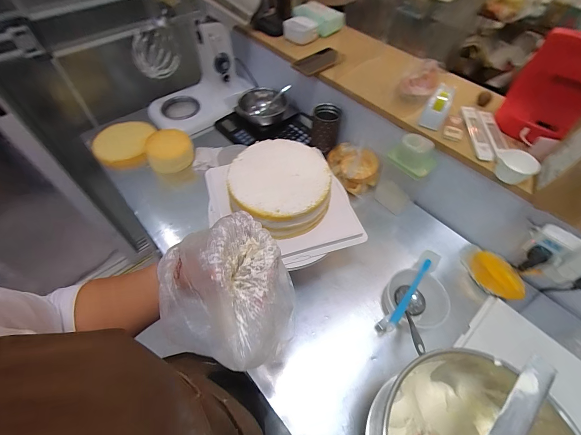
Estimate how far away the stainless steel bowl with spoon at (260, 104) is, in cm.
90.4
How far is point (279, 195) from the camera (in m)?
0.504
